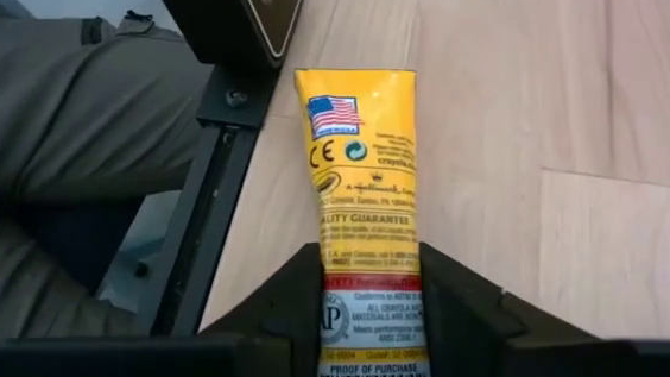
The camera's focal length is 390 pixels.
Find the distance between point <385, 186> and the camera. The depth is 9.4 cm.
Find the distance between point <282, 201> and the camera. The depth is 11.1 cm.
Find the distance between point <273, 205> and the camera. The depth is 11.1 cm.
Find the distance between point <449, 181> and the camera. The depth is 10.9 cm.
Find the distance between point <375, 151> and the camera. The depth is 9.6 cm.
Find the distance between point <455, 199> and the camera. The depth is 10.7 cm.
